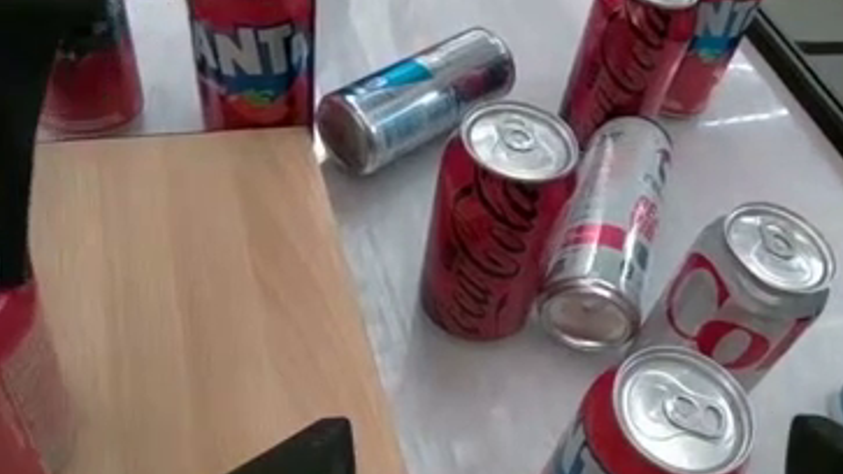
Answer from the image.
Seen from the camera, does reaching the silver-topped can at pixel (746, 293) from its left put the hand between the silver can at pixel (400, 108) and the silver-topped can at pixel (746, 293)? -> yes
If the photo is flipped horizontally, on which side of the silver can at pixel (400, 108) would the silver-topped can at pixel (746, 293) appear: right or left? -> left
